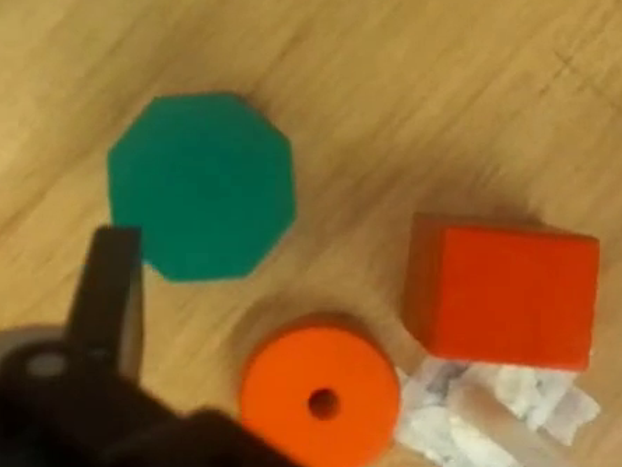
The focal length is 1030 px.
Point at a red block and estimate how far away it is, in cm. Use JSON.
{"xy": [502, 278], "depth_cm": 20.8}
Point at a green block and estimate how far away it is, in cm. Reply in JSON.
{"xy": [203, 157], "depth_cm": 19.9}
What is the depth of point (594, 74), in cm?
24.0
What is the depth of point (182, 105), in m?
0.202
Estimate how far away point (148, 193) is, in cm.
20.0
